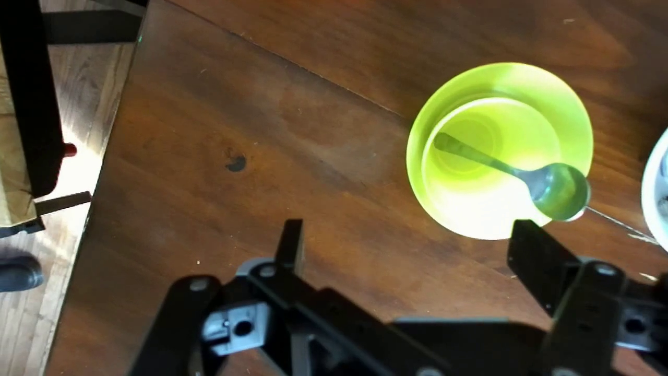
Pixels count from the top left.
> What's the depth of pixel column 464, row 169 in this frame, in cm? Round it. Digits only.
30
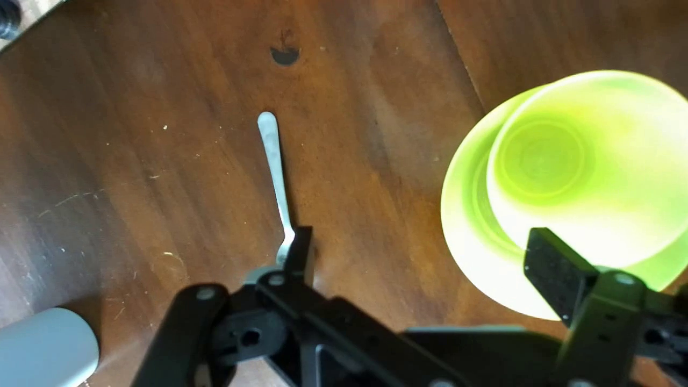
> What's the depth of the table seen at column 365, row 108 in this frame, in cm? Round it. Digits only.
25
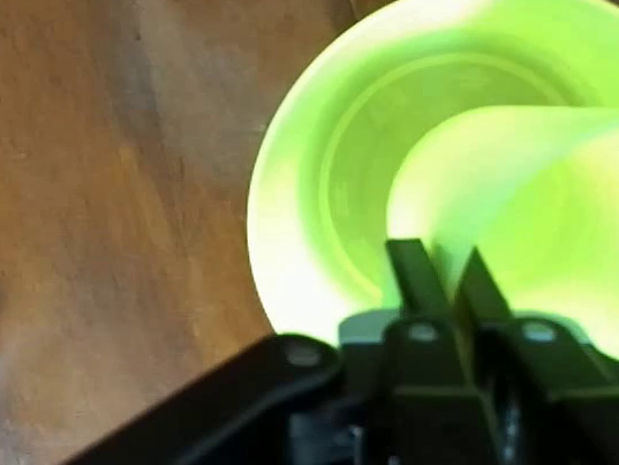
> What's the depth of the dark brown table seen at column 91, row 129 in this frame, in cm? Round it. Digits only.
25
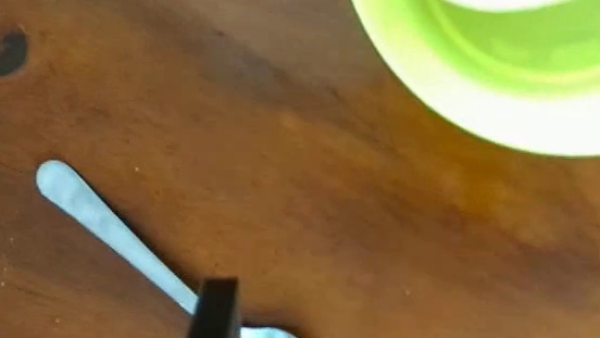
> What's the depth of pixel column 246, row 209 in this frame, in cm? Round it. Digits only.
26
